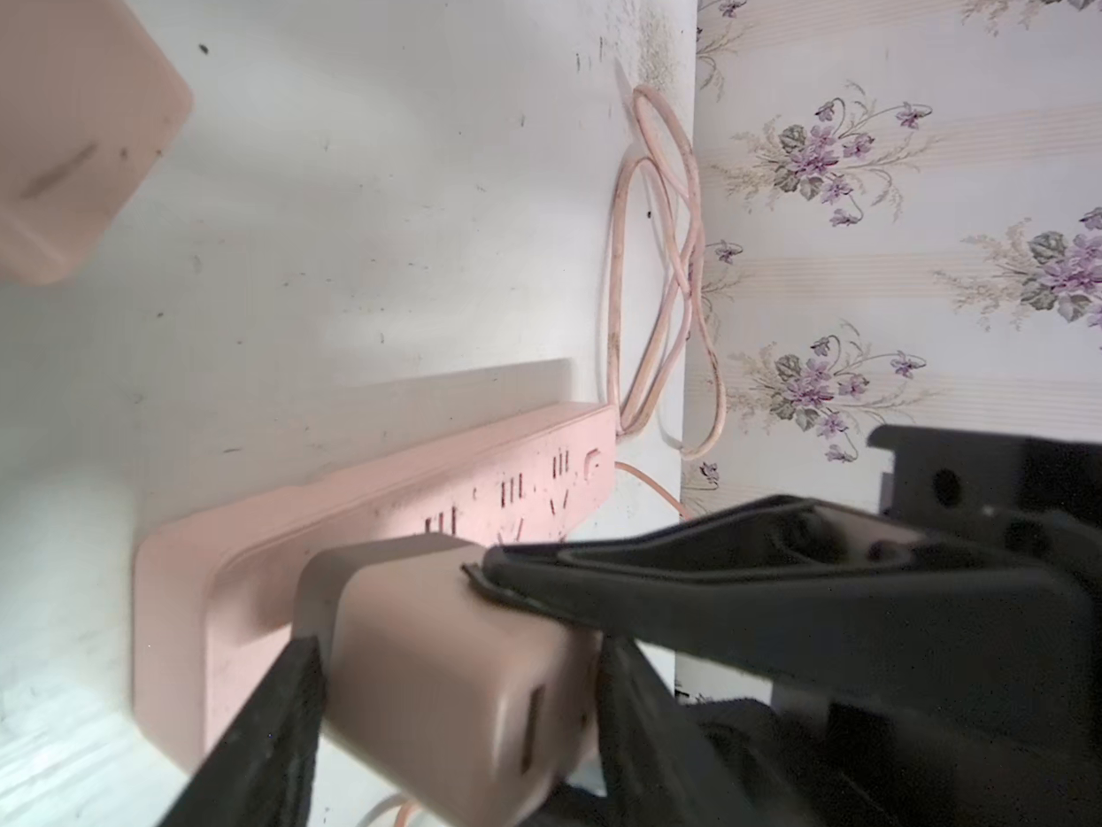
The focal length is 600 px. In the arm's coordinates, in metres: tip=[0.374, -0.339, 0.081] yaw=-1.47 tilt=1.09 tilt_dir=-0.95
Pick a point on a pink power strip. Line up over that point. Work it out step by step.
Pink power strip: at (511, 482)
Going straight down, the gripper lands at: (281, 603)
Gap right in the picture ≈ 0.099 m
Gap up in the picture ≈ 0.001 m
Picture right, in the arm's axes = (cos(yaw), sin(yaw)) = (cos(-1.47), sin(-1.47)) = (0.101, -0.995)
Picture up, in the arm's axes = (-sin(yaw), cos(yaw)) = (0.995, 0.101)
Move = gap right × picture right + gap up × picture up = 0.099 × (0.101, -0.995) + 0.001 × (0.995, 0.101) = (0.011, -0.098) m
Target = tip + move = (0.374, -0.339) + (0.011, -0.098) = (0.385, -0.437) m
Length of the move = √(0.011² + (-0.098)²) = 0.099 m
Lined up before moving (within 0.02 m)? 0.099 ≥ 0.02, so no
